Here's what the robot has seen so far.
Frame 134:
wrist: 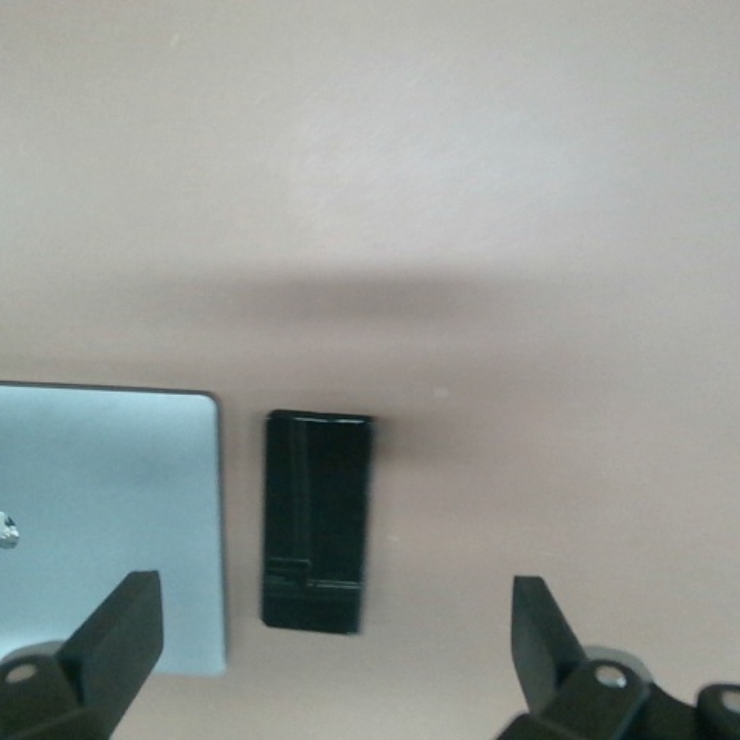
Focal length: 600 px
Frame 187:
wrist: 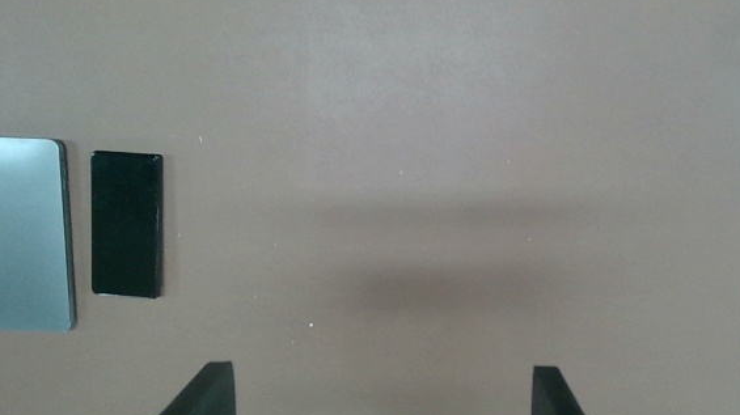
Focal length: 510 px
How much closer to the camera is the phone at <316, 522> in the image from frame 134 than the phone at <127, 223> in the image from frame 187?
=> 13.5 cm
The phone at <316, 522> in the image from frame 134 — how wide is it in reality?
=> approximately 7.0 cm
